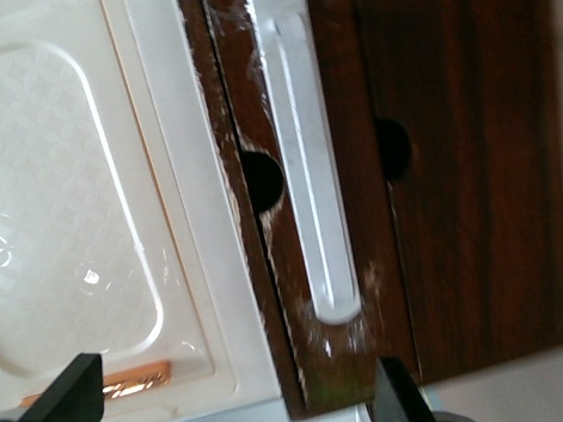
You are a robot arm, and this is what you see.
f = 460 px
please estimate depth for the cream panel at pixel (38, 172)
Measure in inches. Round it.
11 in
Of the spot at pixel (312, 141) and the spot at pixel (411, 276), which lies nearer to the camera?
the spot at pixel (312, 141)
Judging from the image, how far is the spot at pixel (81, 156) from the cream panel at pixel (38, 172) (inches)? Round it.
1 in
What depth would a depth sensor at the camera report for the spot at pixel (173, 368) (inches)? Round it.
13 in
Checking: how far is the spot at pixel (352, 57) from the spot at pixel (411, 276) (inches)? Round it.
6 in
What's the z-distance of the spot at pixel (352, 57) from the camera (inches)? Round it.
10 in
